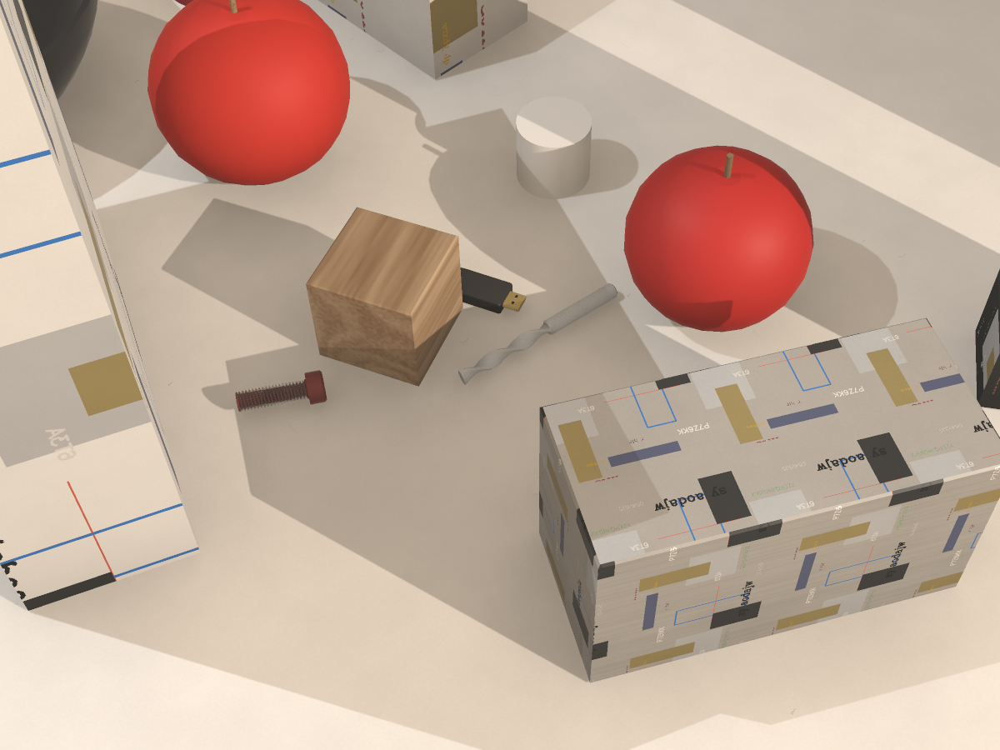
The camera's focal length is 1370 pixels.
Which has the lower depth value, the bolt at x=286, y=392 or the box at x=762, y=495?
The box
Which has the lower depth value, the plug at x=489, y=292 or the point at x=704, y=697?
The point at x=704, y=697
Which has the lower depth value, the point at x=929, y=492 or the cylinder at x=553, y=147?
The point at x=929, y=492
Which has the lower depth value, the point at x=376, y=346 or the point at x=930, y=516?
The point at x=930, y=516
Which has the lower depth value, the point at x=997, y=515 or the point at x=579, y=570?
The point at x=579, y=570
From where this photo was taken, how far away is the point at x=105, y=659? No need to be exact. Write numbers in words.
Forty-six centimetres
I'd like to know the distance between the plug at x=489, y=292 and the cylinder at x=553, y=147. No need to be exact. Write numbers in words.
Seven centimetres
